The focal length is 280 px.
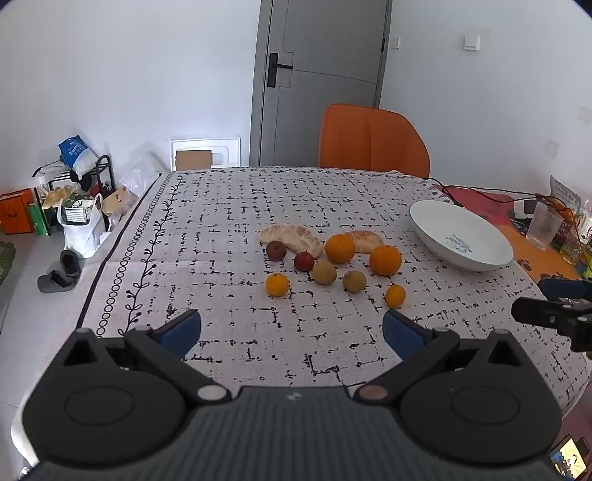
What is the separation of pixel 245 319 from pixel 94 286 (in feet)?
0.626

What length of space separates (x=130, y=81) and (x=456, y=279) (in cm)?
193.7

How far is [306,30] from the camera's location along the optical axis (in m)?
1.347

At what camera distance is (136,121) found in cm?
145.6

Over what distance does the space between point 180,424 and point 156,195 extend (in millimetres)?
508

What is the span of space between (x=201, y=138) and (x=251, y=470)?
1.858 m

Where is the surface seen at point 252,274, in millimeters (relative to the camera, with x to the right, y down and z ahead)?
(-49, 32, 323)

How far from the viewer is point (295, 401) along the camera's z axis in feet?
0.187

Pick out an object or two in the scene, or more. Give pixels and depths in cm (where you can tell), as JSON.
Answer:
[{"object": "orange chair", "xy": [372, 143], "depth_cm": 93.8}, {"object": "white bowl", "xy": [437, 222], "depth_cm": 46.1}, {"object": "rack", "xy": [108, 161], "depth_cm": 150.3}, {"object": "clear cup", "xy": [544, 226]}]

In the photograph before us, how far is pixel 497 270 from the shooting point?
0.374 metres

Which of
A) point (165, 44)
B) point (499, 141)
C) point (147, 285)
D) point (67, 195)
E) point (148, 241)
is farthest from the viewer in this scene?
point (67, 195)

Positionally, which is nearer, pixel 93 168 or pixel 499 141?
pixel 499 141

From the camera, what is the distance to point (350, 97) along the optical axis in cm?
166.3

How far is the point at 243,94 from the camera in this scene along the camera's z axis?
60.29 inches

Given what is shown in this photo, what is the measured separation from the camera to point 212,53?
4.380 feet

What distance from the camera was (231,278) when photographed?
312 millimetres

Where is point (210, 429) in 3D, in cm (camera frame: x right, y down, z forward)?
(-1.7, 3.8, 4.6)

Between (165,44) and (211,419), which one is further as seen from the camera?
(165,44)
